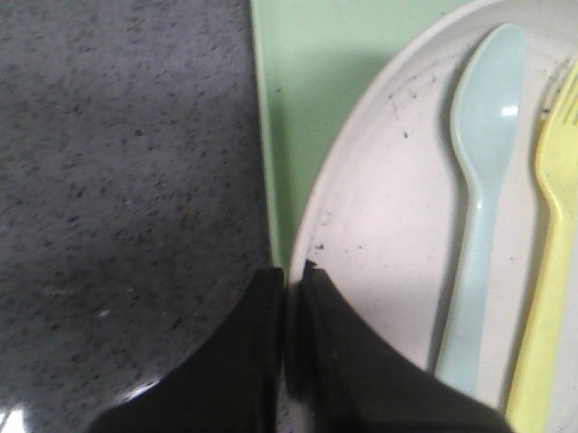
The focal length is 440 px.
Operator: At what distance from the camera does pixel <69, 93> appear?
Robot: approximately 19.9 centimetres
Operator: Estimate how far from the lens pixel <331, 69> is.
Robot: approximately 25.2 centimetres
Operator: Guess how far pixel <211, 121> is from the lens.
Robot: approximately 22.1 centimetres
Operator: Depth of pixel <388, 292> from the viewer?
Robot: approximately 15.5 centimetres
